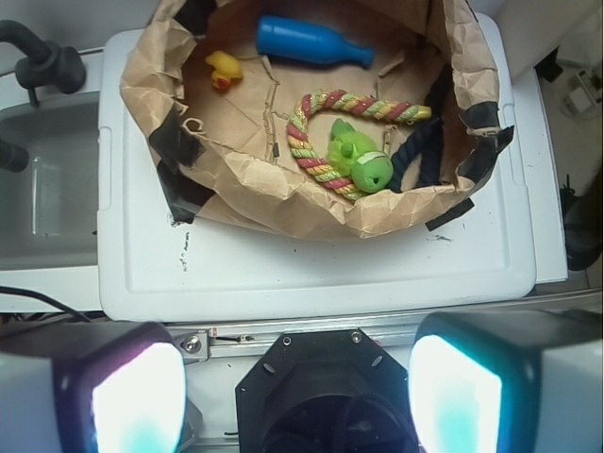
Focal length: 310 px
Prompt: Does the green animal at 353,153 stretch wider than 90mm? (Y/N)
Response: N

Prompt: Quick question, how long is the green animal at 353,153? No need to be exact. Reply in plain English.
Response: 68mm.

Prompt: How far away from the viewer does the green animal at 353,153 sit? No need to be exact. Reply in plain English.
Response: It's 280mm away.

